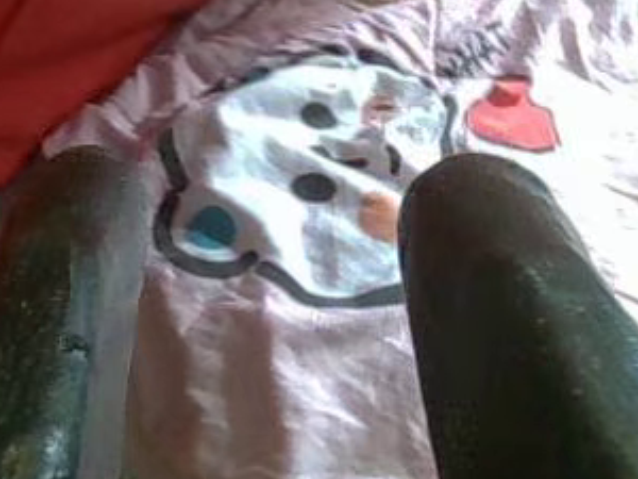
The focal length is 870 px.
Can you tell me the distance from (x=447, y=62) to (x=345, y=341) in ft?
0.710

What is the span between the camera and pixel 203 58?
0.547 meters

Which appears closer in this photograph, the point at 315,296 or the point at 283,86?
the point at 315,296

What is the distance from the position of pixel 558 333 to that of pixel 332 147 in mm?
407

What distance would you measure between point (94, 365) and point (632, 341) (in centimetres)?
4.1

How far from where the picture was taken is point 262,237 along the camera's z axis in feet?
1.406

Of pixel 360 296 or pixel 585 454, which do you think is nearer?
pixel 585 454

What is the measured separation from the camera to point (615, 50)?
59.8cm

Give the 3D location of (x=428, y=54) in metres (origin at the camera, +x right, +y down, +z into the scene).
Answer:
(0.066, -0.116, 0.536)

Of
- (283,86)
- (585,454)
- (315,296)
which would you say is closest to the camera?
(585,454)

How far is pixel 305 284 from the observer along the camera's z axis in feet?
1.368

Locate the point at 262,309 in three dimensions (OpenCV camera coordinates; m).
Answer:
(-0.028, 0.033, 0.407)

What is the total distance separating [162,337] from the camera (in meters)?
0.409

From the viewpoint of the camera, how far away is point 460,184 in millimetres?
96

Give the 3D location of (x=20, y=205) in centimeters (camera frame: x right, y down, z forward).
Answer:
(-3.2, -0.3, 8.6)

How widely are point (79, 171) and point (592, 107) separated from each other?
0.518 m

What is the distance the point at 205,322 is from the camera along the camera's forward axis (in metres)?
0.407

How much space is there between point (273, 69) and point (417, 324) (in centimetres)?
42.4

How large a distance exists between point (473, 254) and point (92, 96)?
1.571 ft

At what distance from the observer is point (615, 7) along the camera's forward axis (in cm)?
61.0

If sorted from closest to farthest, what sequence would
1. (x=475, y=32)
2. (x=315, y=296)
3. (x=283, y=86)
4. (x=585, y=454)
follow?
(x=585, y=454) < (x=315, y=296) < (x=283, y=86) < (x=475, y=32)

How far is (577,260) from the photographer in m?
0.078

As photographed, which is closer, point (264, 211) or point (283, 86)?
point (264, 211)
